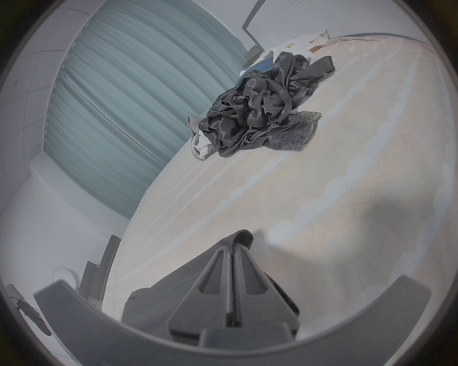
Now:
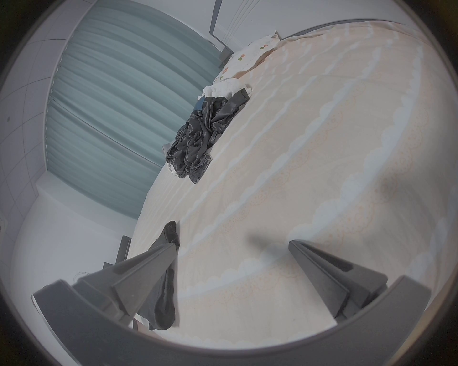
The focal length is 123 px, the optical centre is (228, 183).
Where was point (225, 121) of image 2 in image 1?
[309, 84]
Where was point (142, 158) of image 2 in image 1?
[146, 152]
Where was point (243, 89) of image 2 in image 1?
[329, 57]
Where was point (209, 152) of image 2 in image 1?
[298, 112]
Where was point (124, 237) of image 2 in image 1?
[113, 237]
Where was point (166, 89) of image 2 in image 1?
[185, 79]
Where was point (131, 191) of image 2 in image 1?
[128, 188]
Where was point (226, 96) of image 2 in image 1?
[307, 58]
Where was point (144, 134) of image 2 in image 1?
[152, 126]
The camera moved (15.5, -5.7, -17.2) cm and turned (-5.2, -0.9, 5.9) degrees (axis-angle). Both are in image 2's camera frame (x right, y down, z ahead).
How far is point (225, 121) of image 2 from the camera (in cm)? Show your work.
Match in image 1: (309, 84)
Lens distortion: too large to triangulate
Depth ≈ 32.9 cm
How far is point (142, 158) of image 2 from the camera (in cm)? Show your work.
Match in image 1: (146, 152)
Lens distortion: too large to triangulate
Depth ≈ 157.2 cm
